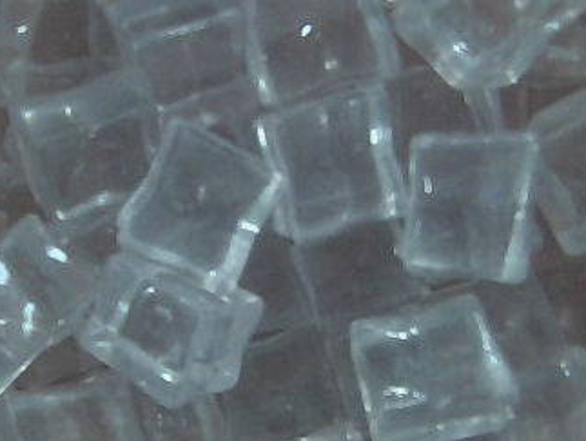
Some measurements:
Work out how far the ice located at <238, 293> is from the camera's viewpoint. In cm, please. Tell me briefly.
The estimated depth of the ice located at <238, 293> from the camera is 15.1 centimetres.
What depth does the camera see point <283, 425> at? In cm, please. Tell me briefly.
The depth of point <283, 425> is 16.3 centimetres.
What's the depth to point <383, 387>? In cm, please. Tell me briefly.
The camera sees point <383, 387> at a depth of 14.8 centimetres.
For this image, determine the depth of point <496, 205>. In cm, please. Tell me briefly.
From the lens, point <496, 205> is about 14.9 centimetres away.
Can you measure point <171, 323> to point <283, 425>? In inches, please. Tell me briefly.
The direct distance between point <171, 323> and point <283, 425> works out to 1.3 inches.
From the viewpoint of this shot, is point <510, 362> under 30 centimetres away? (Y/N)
Y
